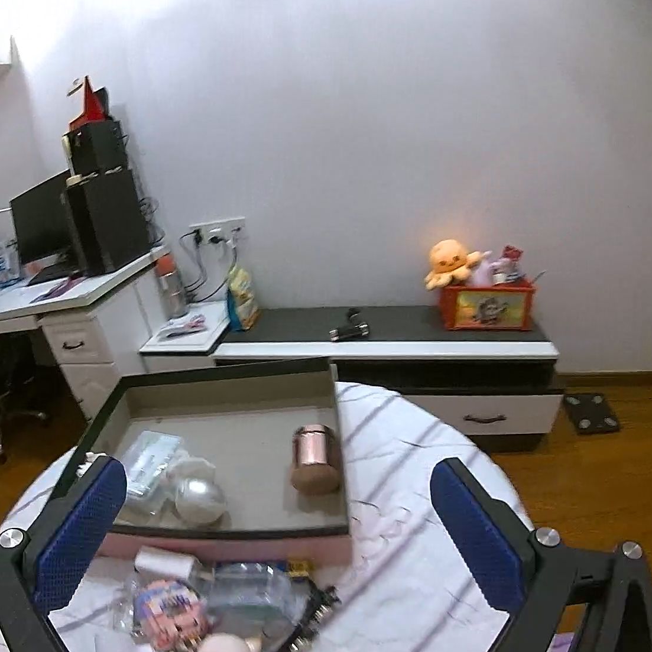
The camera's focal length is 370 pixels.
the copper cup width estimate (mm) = 42
